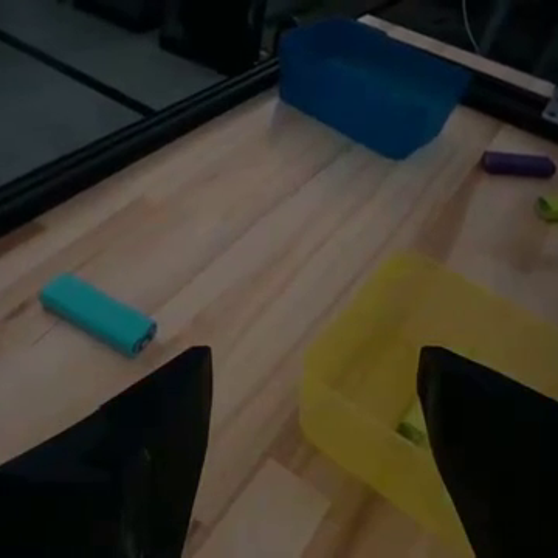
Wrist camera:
Prompt: In the wrist camera image, does the small purple rectangular block at column 502, row 163 need to be moved right or left to be at the yellow bin at column 416, row 309?
A. right
B. left
Response: B

Prompt: In the picture, would the small purple rectangular block at column 502, row 163 be moved right or left to get to the blue bin at column 382, row 90?
A. right
B. left
Response: B

Prompt: Is the blue bin at column 382, row 90 narrower than a width of 0.09 m?
A. No
B. Yes
Response: A

Prompt: In the image, should the small purple rectangular block at column 502, row 163 move up or down to reach the yellow bin at column 416, row 309?
A. up
B. down
Response: B

Prompt: Toward the blue bin at column 382, row 90 in the image: is the yellow bin at column 416, row 309 moved up or down?
A. down
B. up
Response: B

Prompt: Against the yellow bin at column 416, row 309, is the blue bin at column 382, row 90 nearer to or farther from the camera? Pick closer or farther.
A. farther
B. closer
Response: A

Prompt: Camera-relative depth: does the small purple rectangular block at column 502, row 163 move closer or farther to get to the yellow bin at column 416, row 309?
A. farther
B. closer
Response: B

